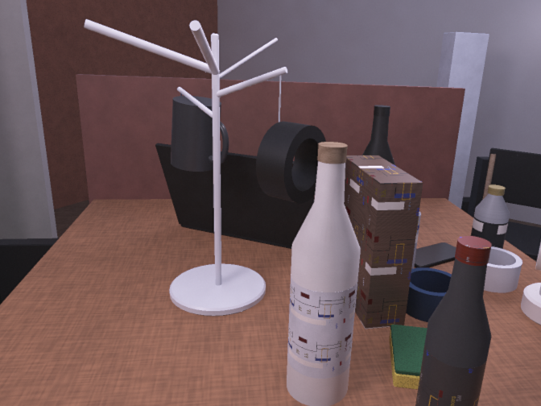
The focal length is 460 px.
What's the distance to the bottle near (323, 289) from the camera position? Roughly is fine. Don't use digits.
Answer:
Forty-eight centimetres.
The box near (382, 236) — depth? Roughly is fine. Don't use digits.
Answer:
Sixty-three centimetres.
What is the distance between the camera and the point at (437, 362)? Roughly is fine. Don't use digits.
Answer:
Forty-three centimetres.
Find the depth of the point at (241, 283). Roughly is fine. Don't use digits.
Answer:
Seventy-eight centimetres.
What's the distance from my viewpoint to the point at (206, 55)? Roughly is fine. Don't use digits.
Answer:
Sixty centimetres.
